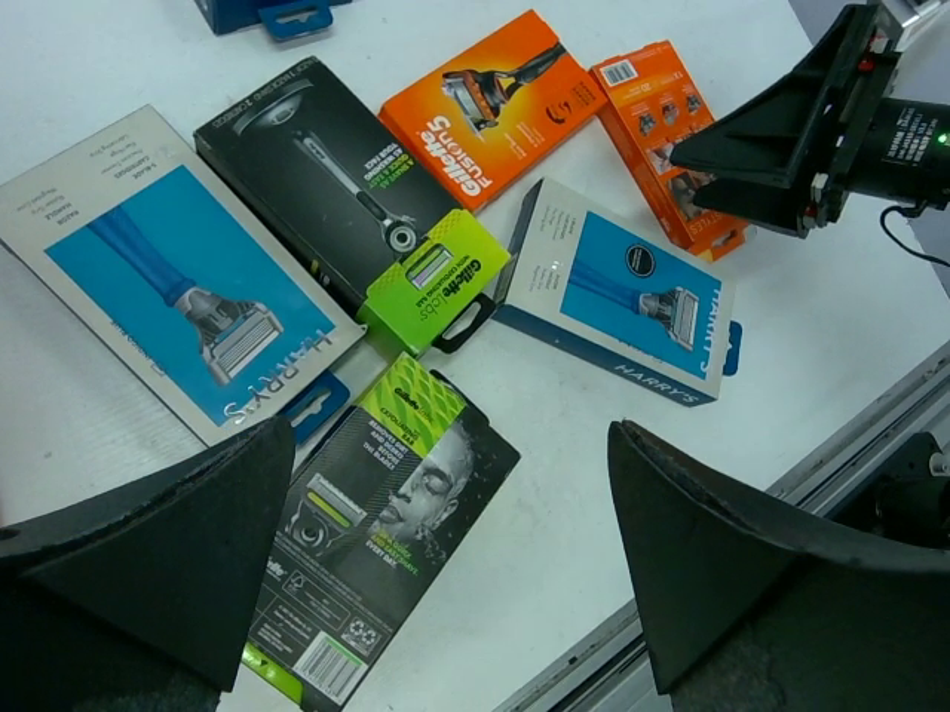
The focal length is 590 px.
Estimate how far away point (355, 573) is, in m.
0.31
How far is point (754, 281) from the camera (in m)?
0.54
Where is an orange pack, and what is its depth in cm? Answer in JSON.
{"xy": [480, 119], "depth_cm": 43.9}
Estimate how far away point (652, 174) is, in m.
0.49
